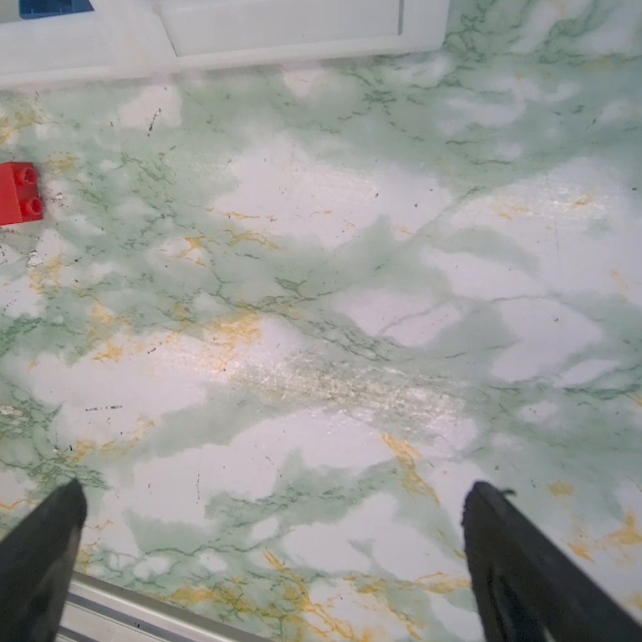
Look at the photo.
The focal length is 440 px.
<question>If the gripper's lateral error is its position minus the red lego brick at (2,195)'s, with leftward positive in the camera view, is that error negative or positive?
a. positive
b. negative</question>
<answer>b. negative</answer>
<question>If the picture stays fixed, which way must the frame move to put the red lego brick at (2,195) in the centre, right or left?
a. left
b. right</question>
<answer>a. left</answer>
